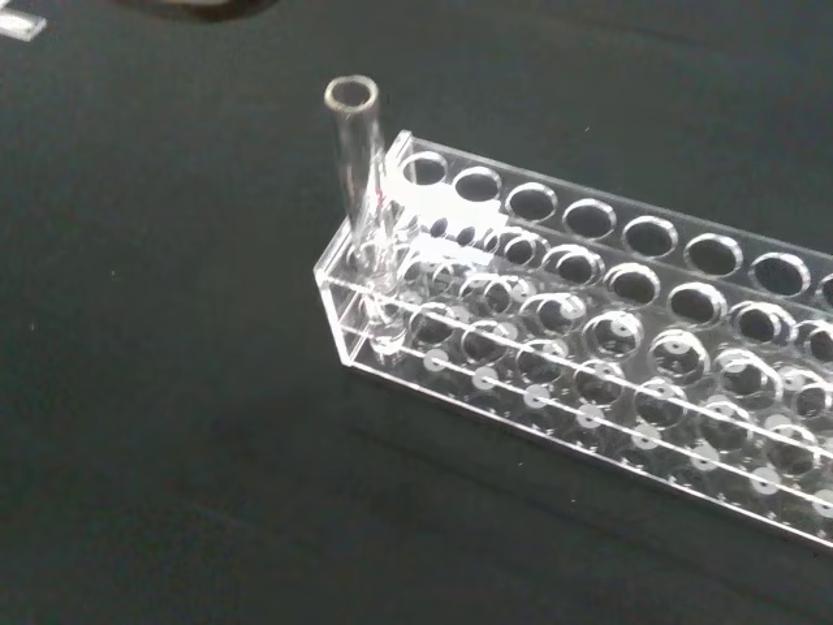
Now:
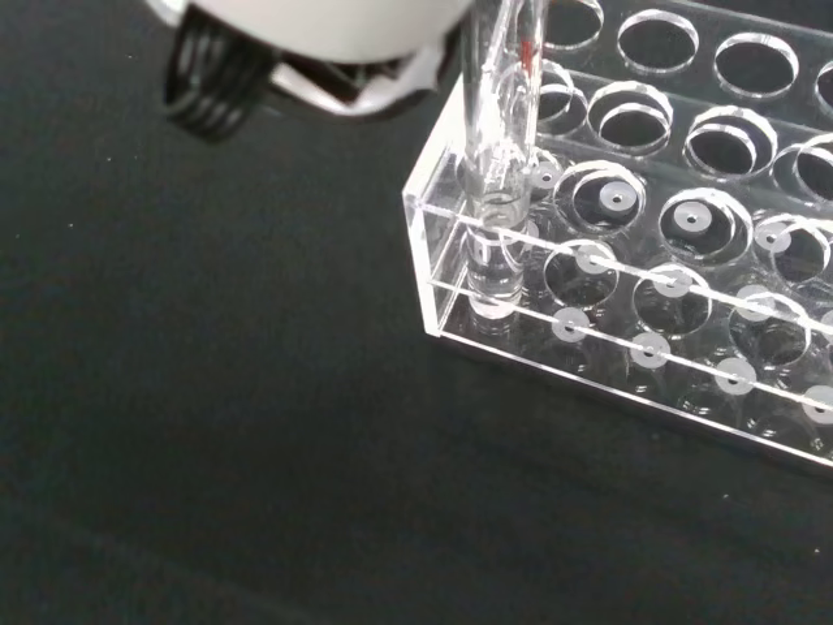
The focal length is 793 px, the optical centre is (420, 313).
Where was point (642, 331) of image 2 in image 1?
[481, 366]
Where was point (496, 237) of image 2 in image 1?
[374, 299]
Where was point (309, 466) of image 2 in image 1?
[256, 447]
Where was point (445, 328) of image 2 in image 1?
[355, 360]
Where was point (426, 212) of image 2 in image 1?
[331, 283]
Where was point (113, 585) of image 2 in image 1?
[121, 517]
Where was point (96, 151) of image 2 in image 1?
[131, 234]
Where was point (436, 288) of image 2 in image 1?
[345, 332]
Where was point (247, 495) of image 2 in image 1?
[214, 463]
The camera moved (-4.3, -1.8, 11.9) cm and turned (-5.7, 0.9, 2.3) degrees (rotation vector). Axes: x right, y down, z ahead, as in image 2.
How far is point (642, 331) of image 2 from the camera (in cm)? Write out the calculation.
Same point in image 1: (481, 366)
Lens distortion: small
Without the rotation = (481, 366) rotated by (5.7, -0.9, -2.3) degrees = (469, 285)
Disparity in x = 469 - 642 = -173 px
Pixels from centre = 469 - 420 = 49 px
Depth = (focal length · move right - pixels from centre · move ahead) / disparity = (793 · (-4.3) - 49 · 11.9) / (-173) = (-3409.9 - 583.1) / (-173) = -3993 / (-173) = 23.1 cm
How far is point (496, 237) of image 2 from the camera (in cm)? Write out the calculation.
Same point in image 1: (374, 299)
Lens distortion: small
Without the rotation = (374, 299) rotated by (5.7, -0.9, -2.3) degrees = (359, 222)
Disparity in x = 359 - 496 = -137 px
Pixels from centre = 359 - 420 = -61 px
Depth = (focal length · move right - pixels from centre · move ahead) / disparity = (793 · (-4.3) - (-61) · 11.9) / (-137) = (-3409.9 - (-725.9)) / (-137) = -2684 / (-137) = 19.6 cm
